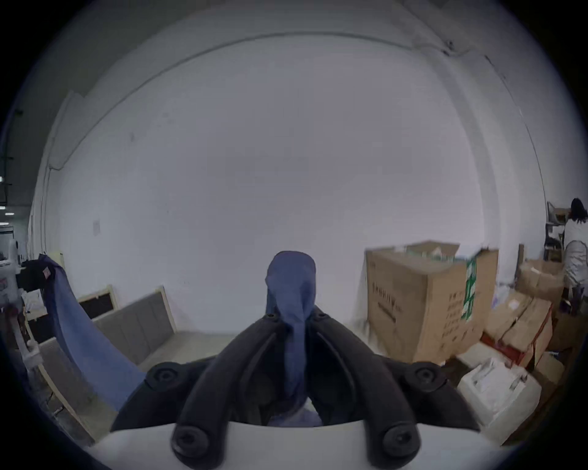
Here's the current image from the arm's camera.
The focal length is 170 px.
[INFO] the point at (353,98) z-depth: 38.4 in
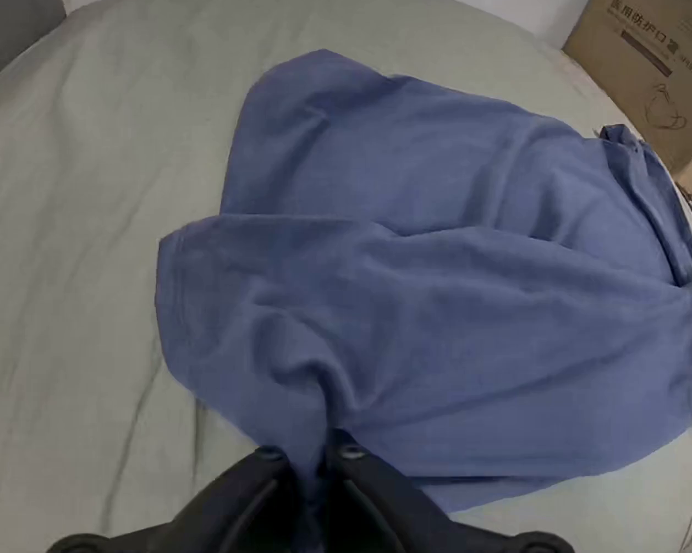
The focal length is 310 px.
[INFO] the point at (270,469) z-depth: 3.0 in
